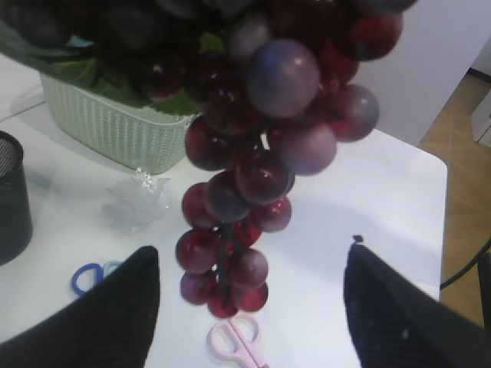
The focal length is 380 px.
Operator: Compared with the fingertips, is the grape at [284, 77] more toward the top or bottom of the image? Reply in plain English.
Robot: The grape at [284, 77] is nearer the top of the image than the fingertips.
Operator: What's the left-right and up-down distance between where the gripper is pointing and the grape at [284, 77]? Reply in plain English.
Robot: You'd go 0.007 meters right and 0.061 meters up.
